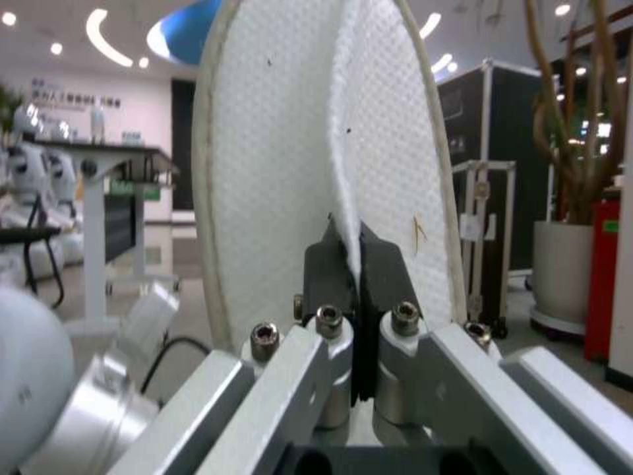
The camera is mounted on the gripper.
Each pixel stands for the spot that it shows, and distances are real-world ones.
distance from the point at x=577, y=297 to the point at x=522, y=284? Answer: Around 1172 millimetres, point to point.
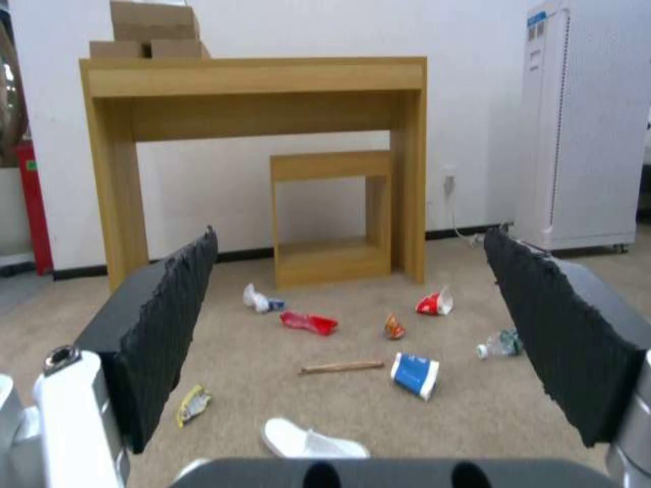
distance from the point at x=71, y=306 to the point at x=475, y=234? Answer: Around 2381 millimetres, point to point.
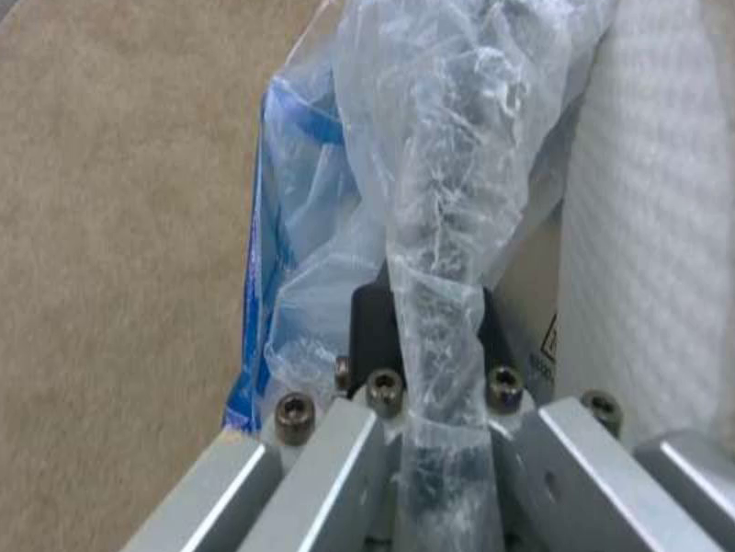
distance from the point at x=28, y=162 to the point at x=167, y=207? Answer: Around 160 millimetres, point to point.
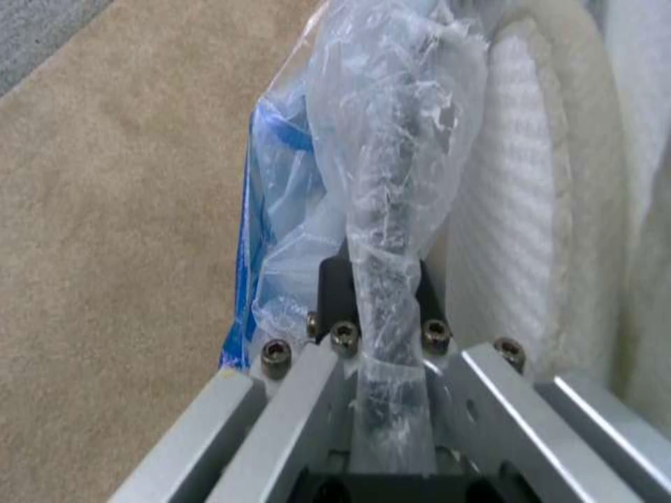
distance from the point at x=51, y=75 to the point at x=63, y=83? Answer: Around 23 millimetres, point to point.
